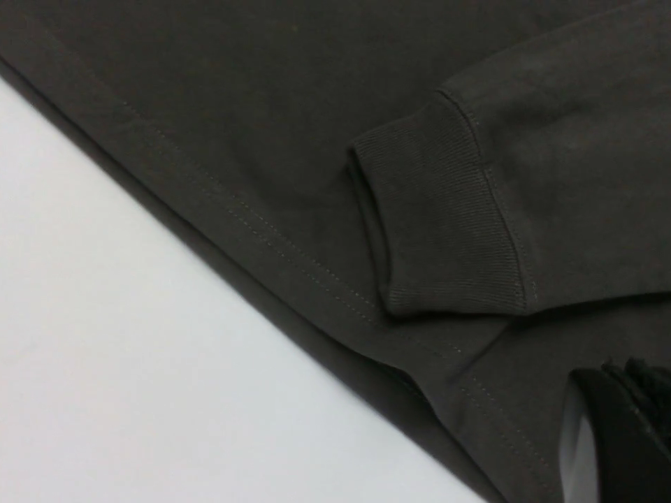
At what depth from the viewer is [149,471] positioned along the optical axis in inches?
10.26

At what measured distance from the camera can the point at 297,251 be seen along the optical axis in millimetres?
276

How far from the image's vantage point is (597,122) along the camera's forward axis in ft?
0.93

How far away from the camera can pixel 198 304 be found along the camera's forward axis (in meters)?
0.28

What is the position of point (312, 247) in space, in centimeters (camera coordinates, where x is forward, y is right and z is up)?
(27.6, -1.0, 0.2)

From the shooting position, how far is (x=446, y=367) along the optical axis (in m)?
0.26

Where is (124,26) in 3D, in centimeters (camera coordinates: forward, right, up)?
(30.5, -9.8, 10.5)

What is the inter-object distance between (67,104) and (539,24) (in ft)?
0.73

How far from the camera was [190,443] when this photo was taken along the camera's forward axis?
262mm

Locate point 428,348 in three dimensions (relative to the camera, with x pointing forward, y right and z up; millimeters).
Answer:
(260, 39, -40)

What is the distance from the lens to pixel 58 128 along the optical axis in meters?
0.29

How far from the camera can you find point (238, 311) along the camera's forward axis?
27.3 centimetres

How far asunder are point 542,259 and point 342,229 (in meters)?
0.09

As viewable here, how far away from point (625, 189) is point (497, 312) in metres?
0.08

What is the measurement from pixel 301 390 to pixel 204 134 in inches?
4.82

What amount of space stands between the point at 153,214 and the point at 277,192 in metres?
0.06

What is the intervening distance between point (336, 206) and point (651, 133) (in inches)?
5.79

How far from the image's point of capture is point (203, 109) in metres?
0.29
